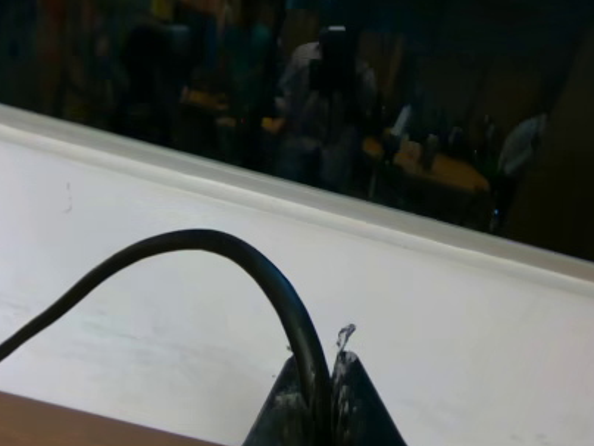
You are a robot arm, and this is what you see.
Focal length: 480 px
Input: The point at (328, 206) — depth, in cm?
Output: Approx. 54.2 centimetres.
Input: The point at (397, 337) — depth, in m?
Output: Approx. 0.581 metres.
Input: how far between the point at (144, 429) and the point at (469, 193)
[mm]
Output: Approx. 542 millimetres.
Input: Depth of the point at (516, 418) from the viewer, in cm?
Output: Approx. 61.5 centimetres.
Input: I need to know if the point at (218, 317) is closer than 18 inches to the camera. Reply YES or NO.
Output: NO.
